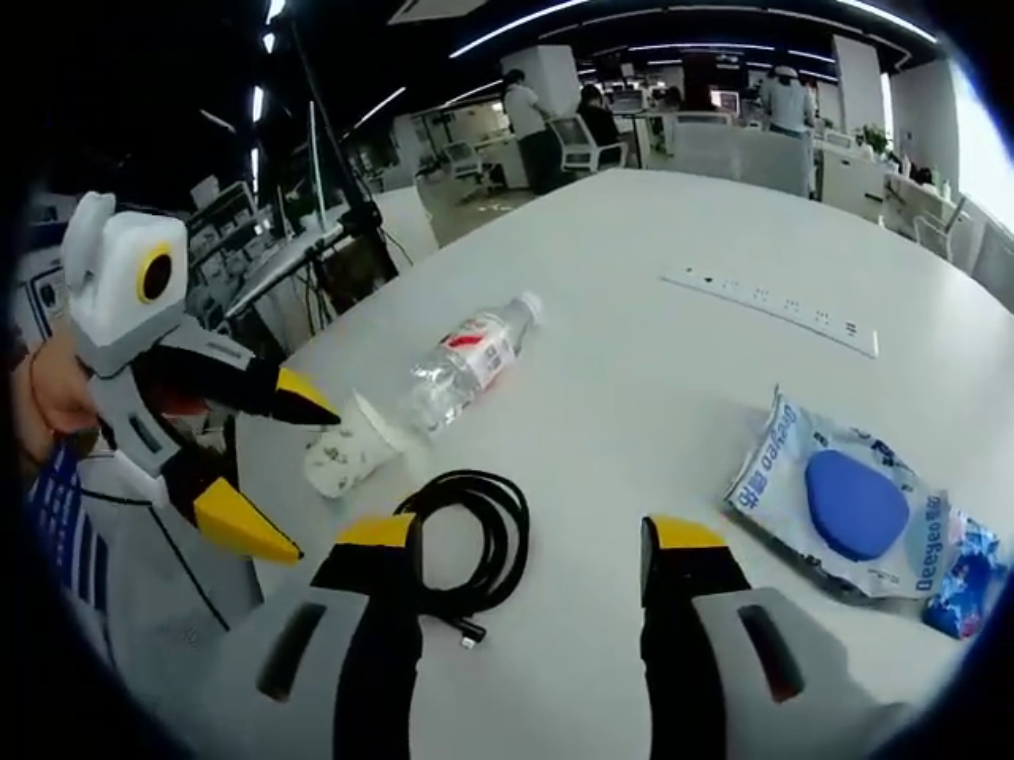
Q1. Is the bottle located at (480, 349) less than 2 centimeters in width?
A1. nope

Q2. Which way along the image's horizontal axis does the bottle need to go to meet the power strip? Reply with left or right.
A2. right

